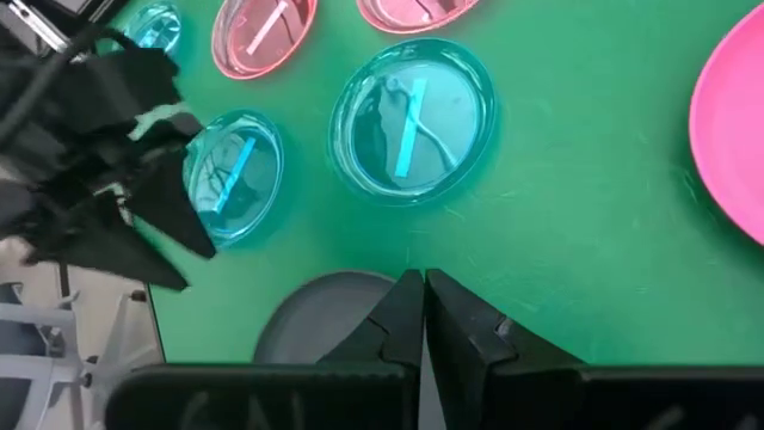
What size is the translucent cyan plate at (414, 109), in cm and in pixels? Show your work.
Actual span ≈ 15.7 cm
Opposite edges: (350, 184), (476, 58)
Span in pixels = √((476 − 350)² + (184 − 58)²) = 178 px
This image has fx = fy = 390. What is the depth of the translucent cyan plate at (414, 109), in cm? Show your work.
Depth = focal length × actual span ÷ span in pixels = 390 × 15.7 ÷ 178 = 34.4 cm
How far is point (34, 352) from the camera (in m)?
1.275
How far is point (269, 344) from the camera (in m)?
0.341
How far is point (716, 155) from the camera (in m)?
0.232
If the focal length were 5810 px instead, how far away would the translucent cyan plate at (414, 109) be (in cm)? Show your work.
Depth = focal length × actual span ÷ span in pixels = 5810 × 15.7 ÷ 178 = 512.5 cm
